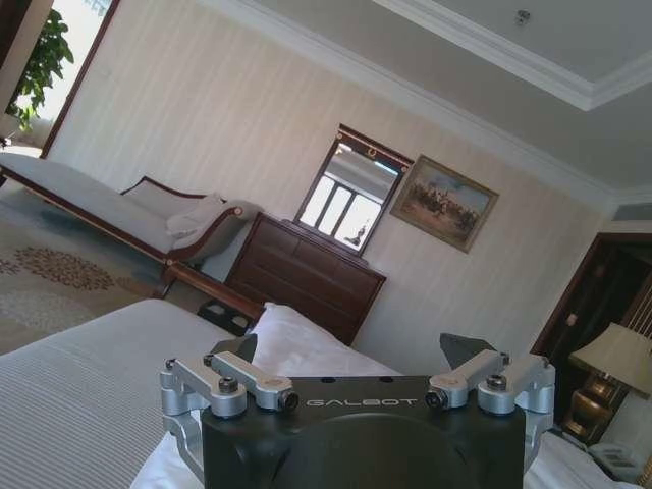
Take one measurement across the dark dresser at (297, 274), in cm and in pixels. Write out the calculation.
True size ~ 112.6 cm
Opposite edges: (243, 247), (367, 309)
Apparent size = sqrt((367 - 243)**2 + (309 - 247)**2) = 139 px
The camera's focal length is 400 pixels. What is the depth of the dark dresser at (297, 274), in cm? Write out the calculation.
Depth = focal length * true size / apparent size = 400 * 112.6 / 139 = 324.0 cm
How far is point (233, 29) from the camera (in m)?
3.618
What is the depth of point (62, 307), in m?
2.100
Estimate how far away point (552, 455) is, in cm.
153.1
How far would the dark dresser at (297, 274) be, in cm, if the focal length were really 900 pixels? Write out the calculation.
Depth = focal length * true size / apparent size = 900 * 112.6 / 139 = 729.1 cm
